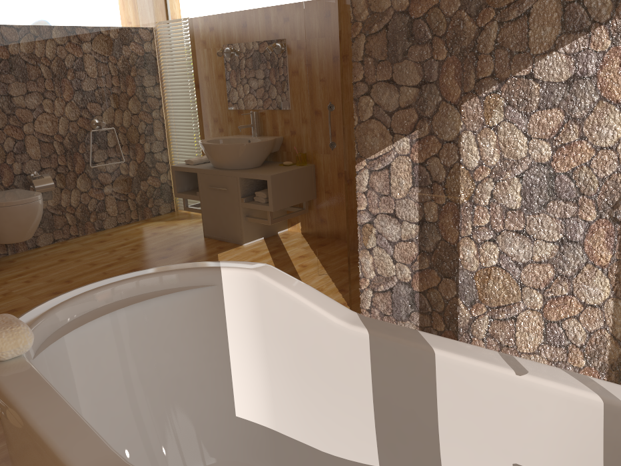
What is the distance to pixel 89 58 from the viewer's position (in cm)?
491

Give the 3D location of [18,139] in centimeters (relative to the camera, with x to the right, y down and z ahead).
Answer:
(-225, -72, 456)

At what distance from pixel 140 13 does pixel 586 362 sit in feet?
15.1

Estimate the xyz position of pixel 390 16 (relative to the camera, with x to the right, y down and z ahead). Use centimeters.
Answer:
(33, -90, 246)

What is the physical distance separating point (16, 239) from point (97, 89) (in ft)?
4.87

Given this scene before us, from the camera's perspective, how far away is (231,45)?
15.8 feet

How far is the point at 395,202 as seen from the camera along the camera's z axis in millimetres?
2670

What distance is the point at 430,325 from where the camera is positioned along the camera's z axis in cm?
271

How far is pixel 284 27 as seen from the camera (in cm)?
443

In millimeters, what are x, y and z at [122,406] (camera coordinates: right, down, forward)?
(-567, 524, 1789)

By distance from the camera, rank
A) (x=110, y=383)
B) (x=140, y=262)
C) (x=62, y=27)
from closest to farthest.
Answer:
(x=110, y=383), (x=140, y=262), (x=62, y=27)

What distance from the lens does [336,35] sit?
3.38 m

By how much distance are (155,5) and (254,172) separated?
211 centimetres

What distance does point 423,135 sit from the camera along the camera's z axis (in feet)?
8.20

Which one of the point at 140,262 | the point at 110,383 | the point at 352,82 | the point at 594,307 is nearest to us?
the point at 110,383

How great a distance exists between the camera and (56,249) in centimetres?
475

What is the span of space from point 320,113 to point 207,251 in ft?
5.06

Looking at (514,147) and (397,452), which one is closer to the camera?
(397,452)

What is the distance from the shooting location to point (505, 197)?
2.33m

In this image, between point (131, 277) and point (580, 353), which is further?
point (580, 353)

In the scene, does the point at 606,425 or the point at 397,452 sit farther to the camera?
the point at 397,452

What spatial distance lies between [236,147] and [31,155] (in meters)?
1.66

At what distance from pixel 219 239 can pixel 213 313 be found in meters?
2.86
